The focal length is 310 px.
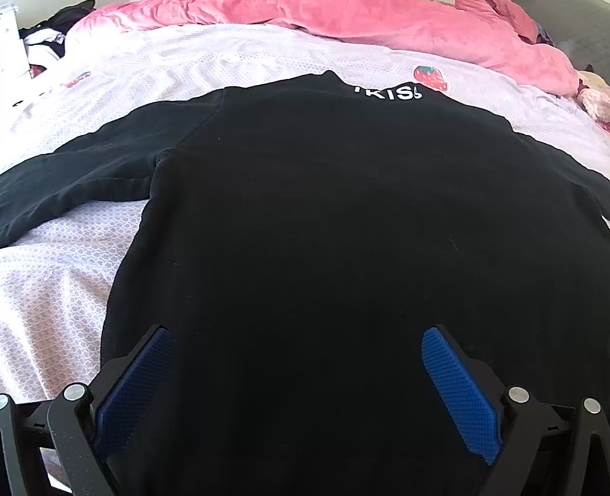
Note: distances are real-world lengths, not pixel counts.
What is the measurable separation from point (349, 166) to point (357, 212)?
0.154ft

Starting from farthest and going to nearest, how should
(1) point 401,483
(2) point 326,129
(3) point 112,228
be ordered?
(2) point 326,129 > (3) point 112,228 > (1) point 401,483

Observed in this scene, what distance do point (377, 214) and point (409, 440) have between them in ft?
0.442

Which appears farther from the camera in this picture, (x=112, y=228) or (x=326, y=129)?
(x=326, y=129)

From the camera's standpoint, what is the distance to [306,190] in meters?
0.199

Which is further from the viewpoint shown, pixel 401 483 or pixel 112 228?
pixel 112 228

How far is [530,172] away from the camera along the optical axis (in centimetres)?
24.8

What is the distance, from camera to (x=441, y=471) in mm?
108

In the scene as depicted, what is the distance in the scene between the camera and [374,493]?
10.1 cm

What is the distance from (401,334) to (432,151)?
184mm

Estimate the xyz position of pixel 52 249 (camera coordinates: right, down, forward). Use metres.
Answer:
(-0.169, 0.002, 0.155)

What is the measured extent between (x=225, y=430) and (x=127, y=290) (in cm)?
8.0

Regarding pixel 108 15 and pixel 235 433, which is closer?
pixel 235 433

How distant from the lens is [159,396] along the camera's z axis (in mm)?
111

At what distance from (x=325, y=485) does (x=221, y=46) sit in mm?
560

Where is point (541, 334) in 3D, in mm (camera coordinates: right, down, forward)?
(145, 53, 142)

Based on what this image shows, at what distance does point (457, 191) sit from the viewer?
0.702ft

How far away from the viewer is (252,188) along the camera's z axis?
193 millimetres

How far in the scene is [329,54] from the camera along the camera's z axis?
0.420 metres

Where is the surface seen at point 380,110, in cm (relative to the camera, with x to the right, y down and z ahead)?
(8.2, -14.6, 30.0)

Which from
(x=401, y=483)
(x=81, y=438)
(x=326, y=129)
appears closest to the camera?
(x=81, y=438)

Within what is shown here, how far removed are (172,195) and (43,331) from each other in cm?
11.6

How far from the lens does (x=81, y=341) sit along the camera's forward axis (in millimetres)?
127
